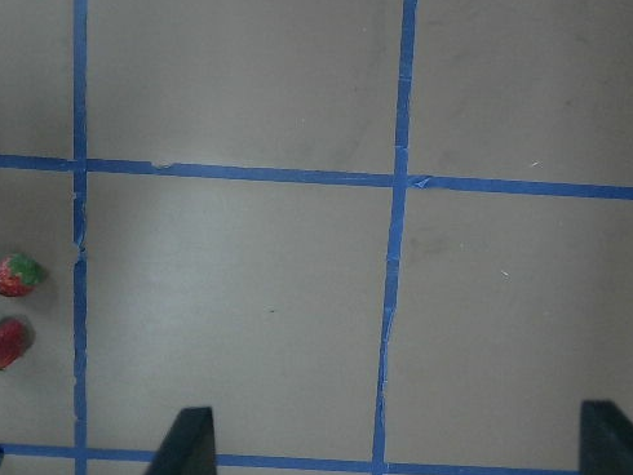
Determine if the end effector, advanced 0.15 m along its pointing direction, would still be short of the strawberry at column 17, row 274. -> yes
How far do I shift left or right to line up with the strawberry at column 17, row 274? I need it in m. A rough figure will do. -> left 0.26 m
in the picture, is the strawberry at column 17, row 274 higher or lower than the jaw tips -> higher
